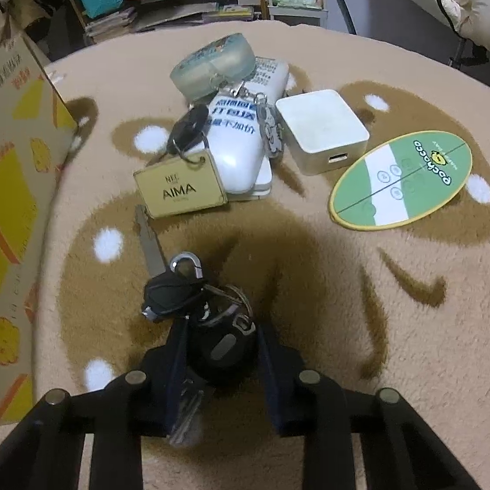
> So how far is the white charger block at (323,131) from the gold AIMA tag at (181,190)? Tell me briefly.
Approximately 8.8 cm.
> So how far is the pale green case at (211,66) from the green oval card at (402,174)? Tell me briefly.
Approximately 13.4 cm.
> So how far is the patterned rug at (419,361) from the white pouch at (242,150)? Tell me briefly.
Approximately 14.0 cm.
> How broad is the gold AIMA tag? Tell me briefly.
Around 3.1 cm, I'd say.
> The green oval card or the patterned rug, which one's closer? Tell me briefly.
The patterned rug, by the look of it.
